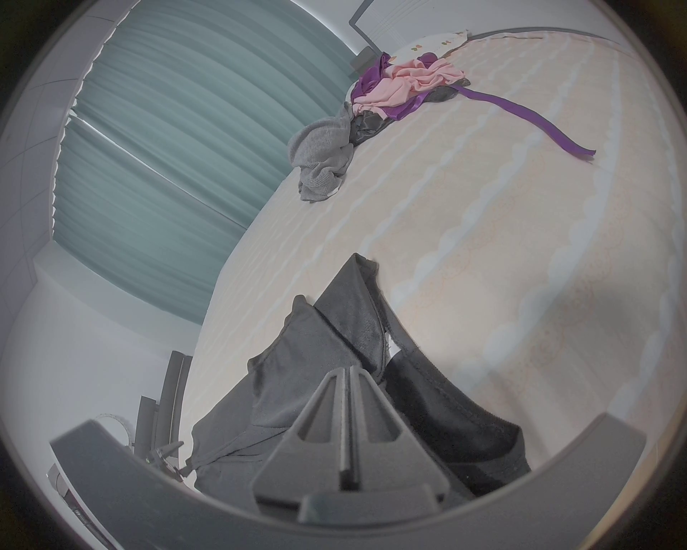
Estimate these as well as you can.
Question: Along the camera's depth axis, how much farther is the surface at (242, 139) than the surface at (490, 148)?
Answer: 99.7 centimetres.

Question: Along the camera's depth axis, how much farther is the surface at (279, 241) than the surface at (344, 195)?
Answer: 15.5 centimetres.

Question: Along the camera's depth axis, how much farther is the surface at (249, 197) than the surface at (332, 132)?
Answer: 108.8 centimetres.

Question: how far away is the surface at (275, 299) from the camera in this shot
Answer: 30.1 centimetres.

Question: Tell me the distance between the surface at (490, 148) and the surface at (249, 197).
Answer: 170.7 centimetres.

